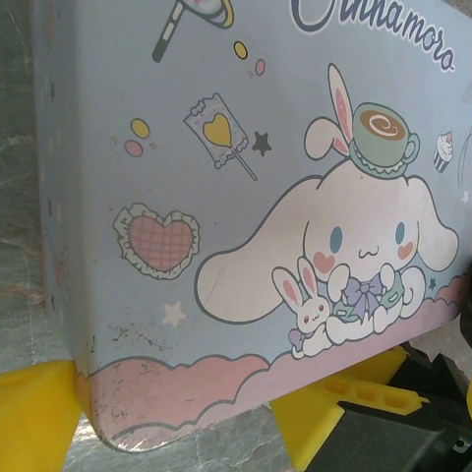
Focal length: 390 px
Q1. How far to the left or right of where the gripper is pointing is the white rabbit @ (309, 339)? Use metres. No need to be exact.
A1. Right by 0.01m

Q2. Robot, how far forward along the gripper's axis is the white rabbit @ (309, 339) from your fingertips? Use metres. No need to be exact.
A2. 0.03m

